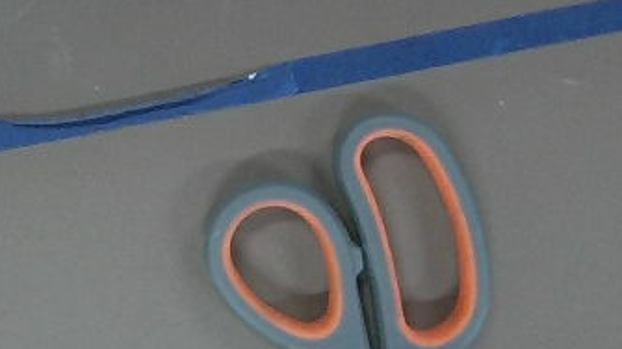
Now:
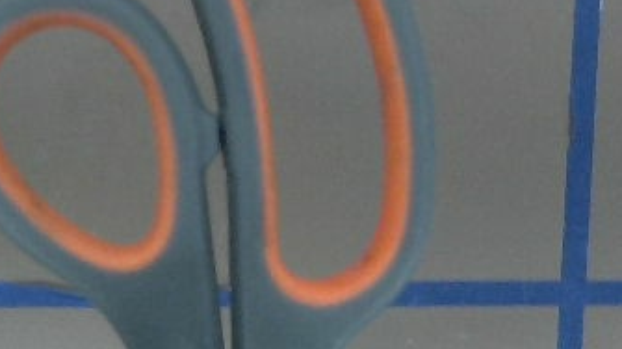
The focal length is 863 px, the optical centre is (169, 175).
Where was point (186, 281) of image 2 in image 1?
moved
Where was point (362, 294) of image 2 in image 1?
moved
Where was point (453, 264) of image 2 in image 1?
out of view
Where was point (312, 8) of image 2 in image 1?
out of view
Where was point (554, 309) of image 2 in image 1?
out of view
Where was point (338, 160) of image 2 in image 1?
out of view
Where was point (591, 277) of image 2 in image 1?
out of view
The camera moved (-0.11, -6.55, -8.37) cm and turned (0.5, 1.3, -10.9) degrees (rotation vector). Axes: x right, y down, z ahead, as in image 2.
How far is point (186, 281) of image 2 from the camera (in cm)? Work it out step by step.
Match in image 1: it moved, so can't triangulate
Depth by eye ≈ 14.3 cm
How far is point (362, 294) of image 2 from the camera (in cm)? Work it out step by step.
Match in image 1: it moved, so can't triangulate
Depth by eye ≈ 14.8 cm
